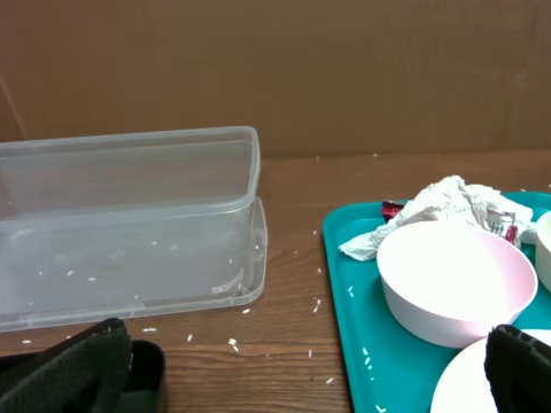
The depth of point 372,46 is 51 cm.
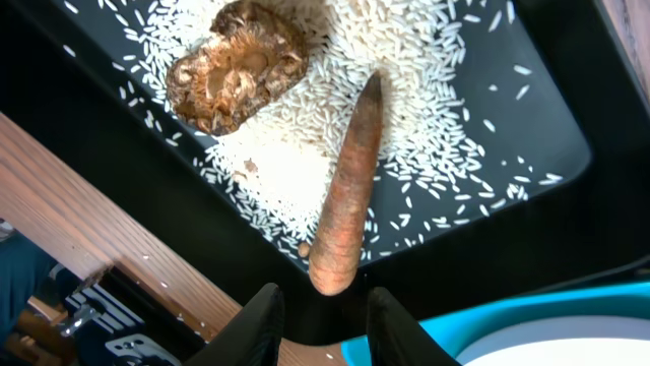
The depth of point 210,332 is 30 cm.
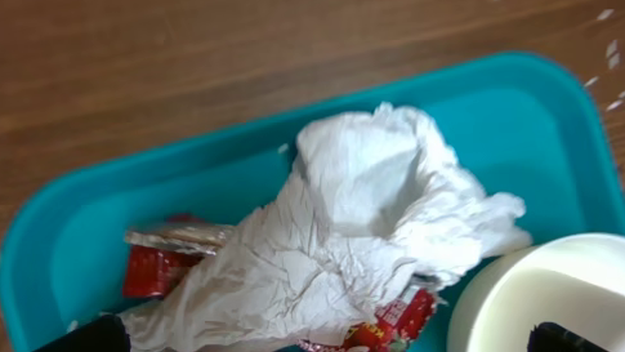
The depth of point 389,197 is 20 cm.
